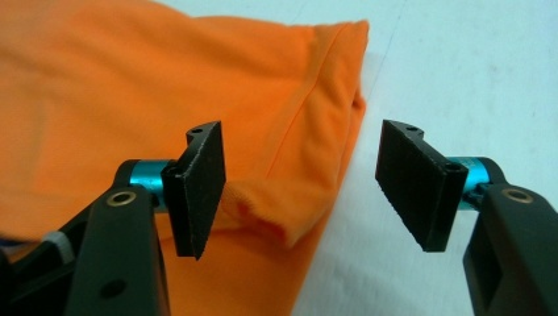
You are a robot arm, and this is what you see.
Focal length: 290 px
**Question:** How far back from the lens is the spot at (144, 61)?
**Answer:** 19.6 centimeters

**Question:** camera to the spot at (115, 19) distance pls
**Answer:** 21.0 centimeters

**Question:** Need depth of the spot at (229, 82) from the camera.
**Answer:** 18.3 centimeters

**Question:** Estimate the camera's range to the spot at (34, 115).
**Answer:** 18.5 centimeters

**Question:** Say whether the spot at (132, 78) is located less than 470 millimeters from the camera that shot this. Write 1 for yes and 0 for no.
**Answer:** 1

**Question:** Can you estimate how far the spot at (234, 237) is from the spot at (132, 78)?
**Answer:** 13.2 centimeters

